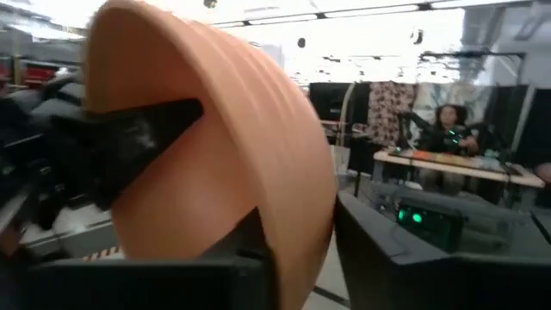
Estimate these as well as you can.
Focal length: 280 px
the surface at (133, 151)/the surface at (432, 239) farther from lens: the surface at (432, 239)
distance from camera to the surface at (389, 68): 350 centimetres
the surface at (398, 113) depth (from camera): 332 centimetres
point-to-point distance the surface at (273, 182)–the surface at (133, 151): 10 centimetres
the surface at (273, 182) z distance from camera: 7 centimetres
range to the surface at (165, 91): 14 centimetres
